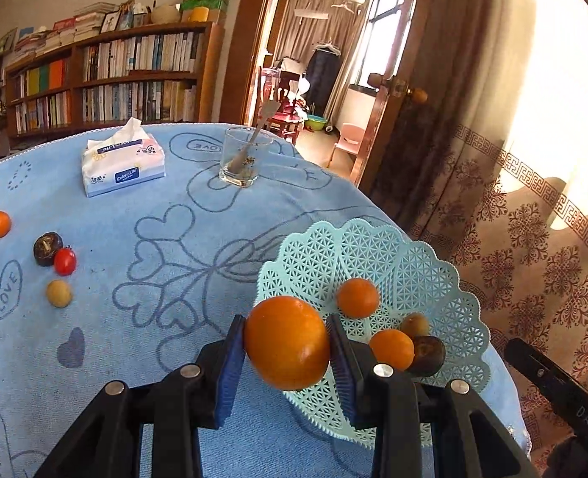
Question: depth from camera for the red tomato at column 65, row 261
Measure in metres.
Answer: 0.180

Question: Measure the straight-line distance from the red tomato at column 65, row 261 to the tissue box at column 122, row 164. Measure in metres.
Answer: 0.167

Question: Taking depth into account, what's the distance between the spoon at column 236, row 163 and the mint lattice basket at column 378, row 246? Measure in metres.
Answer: 0.228

